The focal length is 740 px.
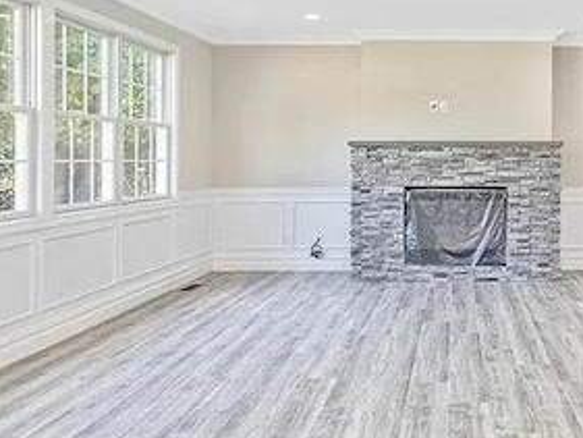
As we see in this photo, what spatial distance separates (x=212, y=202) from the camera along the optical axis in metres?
8.56

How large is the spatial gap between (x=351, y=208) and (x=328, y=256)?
707 mm

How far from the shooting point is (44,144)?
5435mm

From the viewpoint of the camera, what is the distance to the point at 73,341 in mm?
5613

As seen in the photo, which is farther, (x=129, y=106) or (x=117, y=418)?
(x=129, y=106)

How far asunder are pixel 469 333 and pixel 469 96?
3154mm

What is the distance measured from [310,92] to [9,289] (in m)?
4.29

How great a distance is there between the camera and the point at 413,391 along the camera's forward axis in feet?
13.5

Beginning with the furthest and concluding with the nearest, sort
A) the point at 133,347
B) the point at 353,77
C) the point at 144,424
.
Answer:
the point at 353,77 → the point at 133,347 → the point at 144,424

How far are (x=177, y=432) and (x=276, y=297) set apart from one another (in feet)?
10.9

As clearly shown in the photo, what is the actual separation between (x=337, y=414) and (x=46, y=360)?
2181mm

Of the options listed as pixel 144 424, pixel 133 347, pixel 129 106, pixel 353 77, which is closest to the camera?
pixel 144 424

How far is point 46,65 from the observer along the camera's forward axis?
17.8 ft

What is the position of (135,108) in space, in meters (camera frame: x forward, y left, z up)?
(7.16, 1.39, 1.03)

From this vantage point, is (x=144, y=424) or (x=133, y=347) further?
(x=133, y=347)

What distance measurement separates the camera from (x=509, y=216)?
7.61 metres

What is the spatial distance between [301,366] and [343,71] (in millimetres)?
4417

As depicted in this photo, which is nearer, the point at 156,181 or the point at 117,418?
the point at 117,418

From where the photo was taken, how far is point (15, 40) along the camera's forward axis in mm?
5289

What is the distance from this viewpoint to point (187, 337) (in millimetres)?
5614

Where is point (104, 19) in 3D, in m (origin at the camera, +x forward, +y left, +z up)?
(6.23, 1.46, 1.61)

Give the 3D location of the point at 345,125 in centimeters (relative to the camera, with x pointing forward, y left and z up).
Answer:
(836, -62, 106)

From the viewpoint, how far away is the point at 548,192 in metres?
7.53
